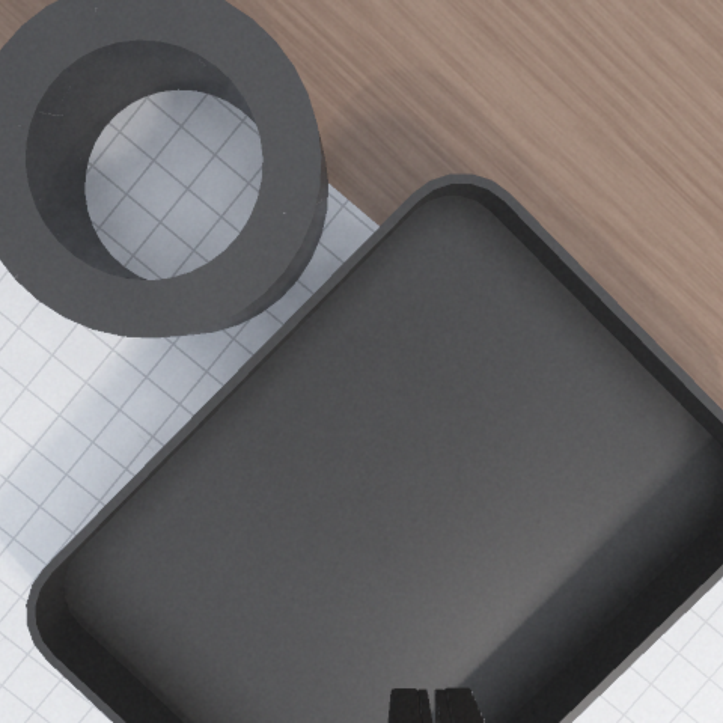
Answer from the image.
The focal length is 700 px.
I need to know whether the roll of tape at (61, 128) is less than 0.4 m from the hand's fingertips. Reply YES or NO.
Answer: YES
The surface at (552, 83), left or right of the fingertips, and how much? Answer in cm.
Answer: right: 5.9 cm
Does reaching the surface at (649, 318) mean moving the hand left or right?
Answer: right
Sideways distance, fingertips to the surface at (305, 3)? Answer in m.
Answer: left: 0.037 m
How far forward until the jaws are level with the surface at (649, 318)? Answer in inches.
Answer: 5.6 in
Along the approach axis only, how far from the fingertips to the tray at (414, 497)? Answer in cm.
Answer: 13.5 cm
